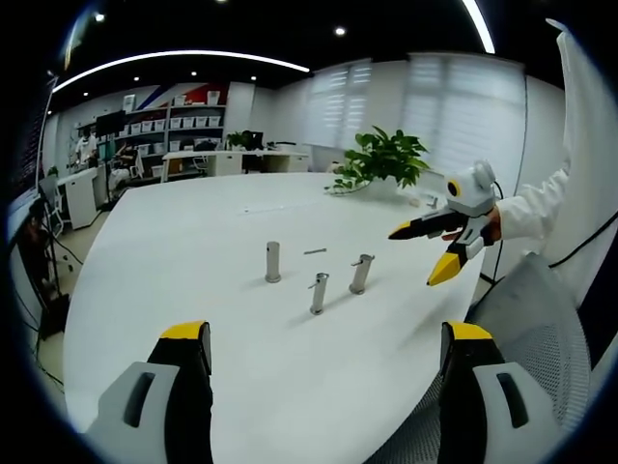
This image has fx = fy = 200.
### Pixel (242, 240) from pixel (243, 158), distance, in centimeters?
385.2 cm

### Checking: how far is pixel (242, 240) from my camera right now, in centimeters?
42.4 cm

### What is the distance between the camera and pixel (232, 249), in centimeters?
38.3 cm

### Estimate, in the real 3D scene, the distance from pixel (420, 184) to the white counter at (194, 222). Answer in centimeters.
261.8 cm

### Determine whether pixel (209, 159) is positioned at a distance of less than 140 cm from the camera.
no

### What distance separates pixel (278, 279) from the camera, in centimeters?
32.1 cm

